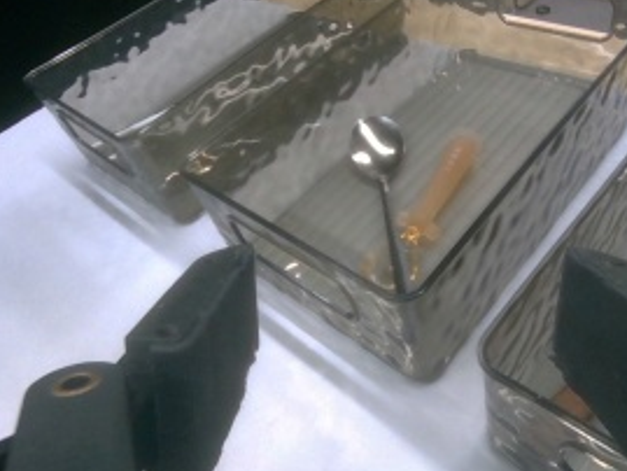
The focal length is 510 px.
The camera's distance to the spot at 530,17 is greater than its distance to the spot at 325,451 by 12 centimetres.
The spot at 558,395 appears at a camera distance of 21 centimetres.
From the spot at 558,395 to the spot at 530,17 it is 27 centimetres.
